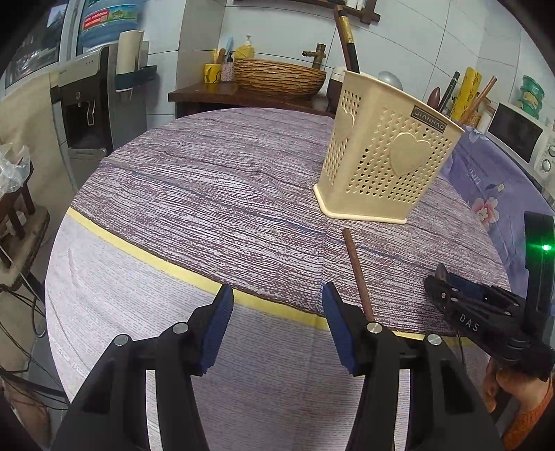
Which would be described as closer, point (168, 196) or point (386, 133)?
point (386, 133)

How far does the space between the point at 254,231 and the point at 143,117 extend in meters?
0.933

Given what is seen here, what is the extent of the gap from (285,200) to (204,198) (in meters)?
0.091

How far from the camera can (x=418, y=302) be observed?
173mm

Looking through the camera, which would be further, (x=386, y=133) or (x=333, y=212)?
(x=333, y=212)

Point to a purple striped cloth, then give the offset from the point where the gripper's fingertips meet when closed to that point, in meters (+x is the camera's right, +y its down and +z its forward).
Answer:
(221, 193), offset (-0.063, -0.079, 0.100)

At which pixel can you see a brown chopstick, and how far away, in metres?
(356, 270), 0.184 metres

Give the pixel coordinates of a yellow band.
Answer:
(148, 259)

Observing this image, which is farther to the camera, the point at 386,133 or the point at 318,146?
the point at 318,146

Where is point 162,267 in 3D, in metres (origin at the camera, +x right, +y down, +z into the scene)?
(-0.095, 0.028, 0.154)

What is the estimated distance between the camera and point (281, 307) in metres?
0.152

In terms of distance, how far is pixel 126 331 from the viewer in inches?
4.38

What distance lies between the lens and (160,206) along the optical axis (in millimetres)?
199

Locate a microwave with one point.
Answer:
[520,138]

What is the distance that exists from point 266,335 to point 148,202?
181mm

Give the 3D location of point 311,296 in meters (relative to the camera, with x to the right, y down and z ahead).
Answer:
(0.026, 0.051, 0.163)

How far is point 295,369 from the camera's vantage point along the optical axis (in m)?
0.121

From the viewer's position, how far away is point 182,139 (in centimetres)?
30.8

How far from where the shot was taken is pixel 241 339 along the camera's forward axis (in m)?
0.130

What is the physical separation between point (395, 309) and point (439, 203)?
0.993 feet

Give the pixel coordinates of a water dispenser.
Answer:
[86,113]

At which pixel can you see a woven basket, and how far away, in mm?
(278, 78), 597 mm

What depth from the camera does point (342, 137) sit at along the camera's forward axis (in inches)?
7.36
